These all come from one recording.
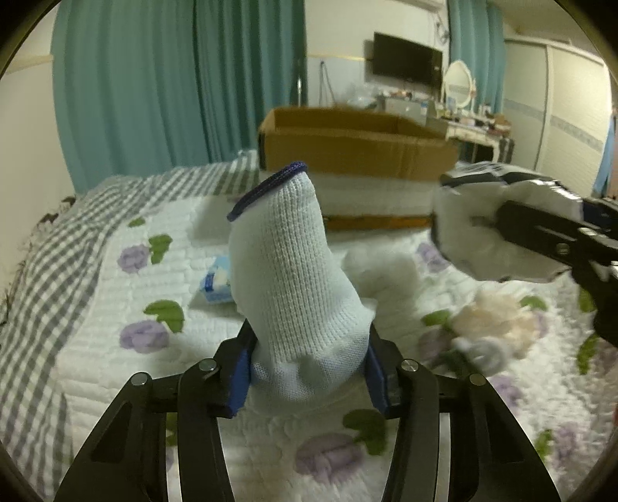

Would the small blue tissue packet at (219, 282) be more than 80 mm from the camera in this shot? yes
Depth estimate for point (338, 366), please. roughly 88 mm
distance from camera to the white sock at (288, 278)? roughly 83 mm
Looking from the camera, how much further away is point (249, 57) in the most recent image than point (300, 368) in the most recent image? roughly 1267 mm
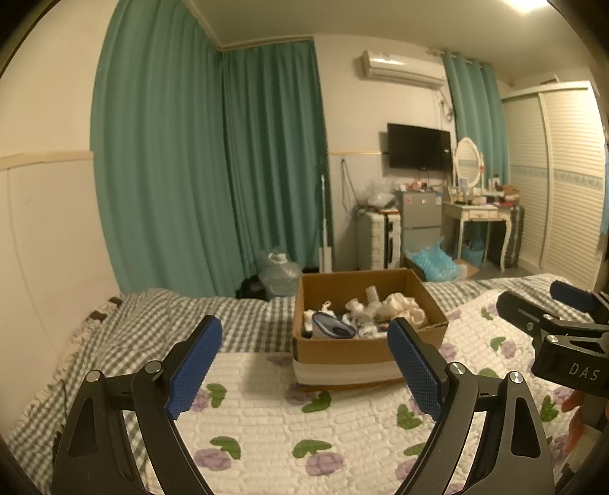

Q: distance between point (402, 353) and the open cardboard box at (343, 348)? roughly 167 mm
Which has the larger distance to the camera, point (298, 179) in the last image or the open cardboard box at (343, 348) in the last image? point (298, 179) in the last image
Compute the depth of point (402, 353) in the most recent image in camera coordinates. roughly 89 mm
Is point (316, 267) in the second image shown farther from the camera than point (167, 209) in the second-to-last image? yes
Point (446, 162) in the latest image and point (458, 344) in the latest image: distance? roughly 2099 mm
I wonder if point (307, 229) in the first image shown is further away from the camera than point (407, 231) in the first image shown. no
